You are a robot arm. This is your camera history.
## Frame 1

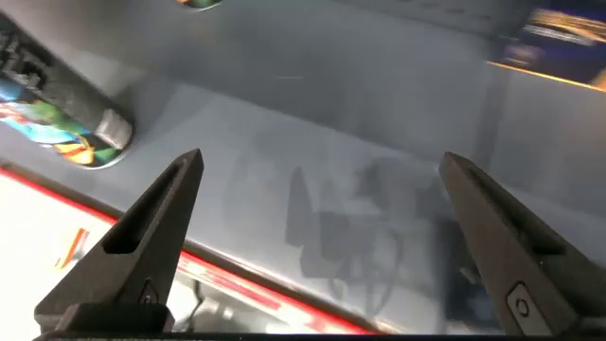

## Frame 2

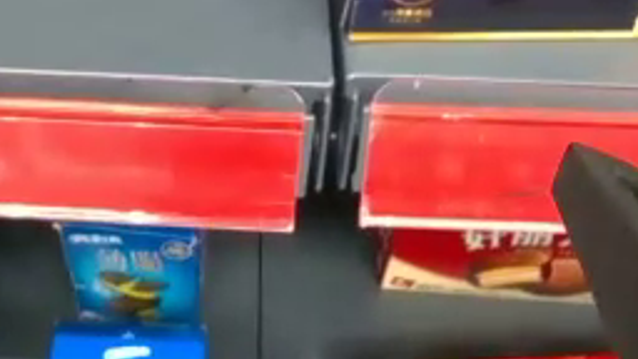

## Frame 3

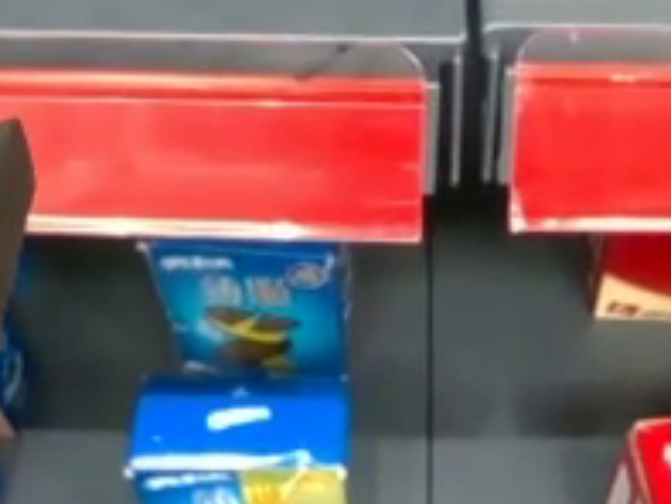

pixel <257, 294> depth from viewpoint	58.7 cm
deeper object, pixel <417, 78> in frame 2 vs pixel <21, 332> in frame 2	pixel <21, 332> in frame 2
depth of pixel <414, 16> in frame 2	27.5 cm
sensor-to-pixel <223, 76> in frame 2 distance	27.2 cm
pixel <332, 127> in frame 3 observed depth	27.5 cm
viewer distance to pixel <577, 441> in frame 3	64.6 cm
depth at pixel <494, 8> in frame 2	27.4 cm
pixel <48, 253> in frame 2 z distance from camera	67.4 cm
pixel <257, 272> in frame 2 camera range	69.7 cm
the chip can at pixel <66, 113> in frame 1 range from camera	23.2 cm
